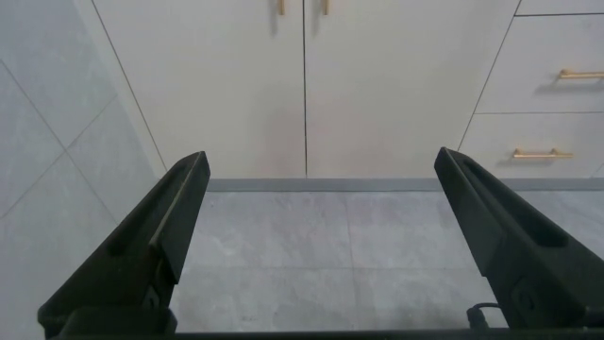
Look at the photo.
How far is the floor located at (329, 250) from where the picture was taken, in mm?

I'd estimate 849 mm.

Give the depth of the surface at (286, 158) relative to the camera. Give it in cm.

It's roughly 84.9 cm from the lens.

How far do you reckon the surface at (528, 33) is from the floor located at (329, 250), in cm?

I'd say 66.8 cm.

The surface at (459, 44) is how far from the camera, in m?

Maybe 0.622 m.

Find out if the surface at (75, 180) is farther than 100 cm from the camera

no

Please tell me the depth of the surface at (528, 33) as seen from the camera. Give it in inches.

About 23.8 in from the camera.

